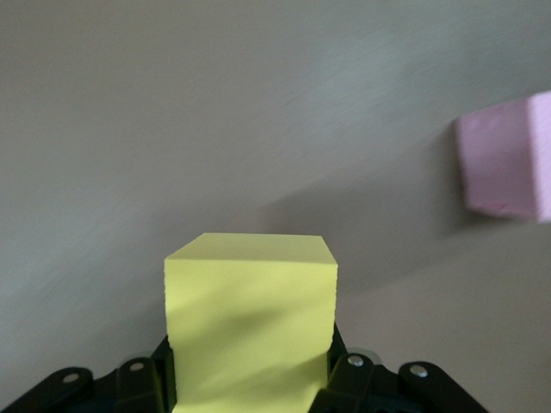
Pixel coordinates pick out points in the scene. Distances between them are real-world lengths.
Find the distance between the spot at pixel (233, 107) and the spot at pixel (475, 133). Straight line: 5.9 in.
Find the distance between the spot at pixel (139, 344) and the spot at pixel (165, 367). Straight line: 5.3 in.
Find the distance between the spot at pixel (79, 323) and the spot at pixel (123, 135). Straight line: 5.3 in.
